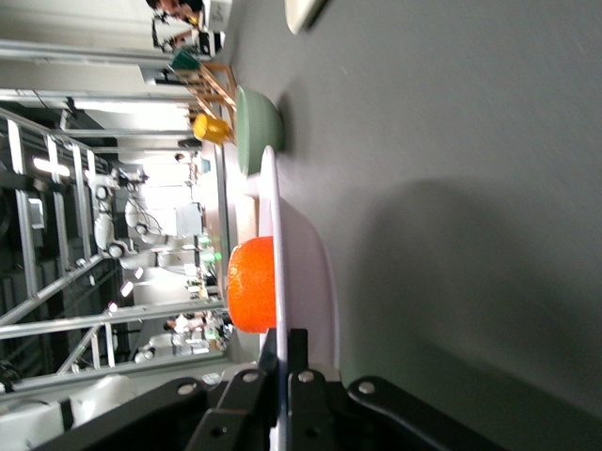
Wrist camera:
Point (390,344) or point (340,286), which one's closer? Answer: point (390,344)
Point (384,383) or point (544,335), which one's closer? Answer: point (384,383)
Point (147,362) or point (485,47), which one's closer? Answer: point (485,47)
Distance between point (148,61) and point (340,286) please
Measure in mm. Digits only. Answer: 1357
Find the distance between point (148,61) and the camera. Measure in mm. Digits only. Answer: 1352
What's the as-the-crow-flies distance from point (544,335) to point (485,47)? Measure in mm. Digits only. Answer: 129
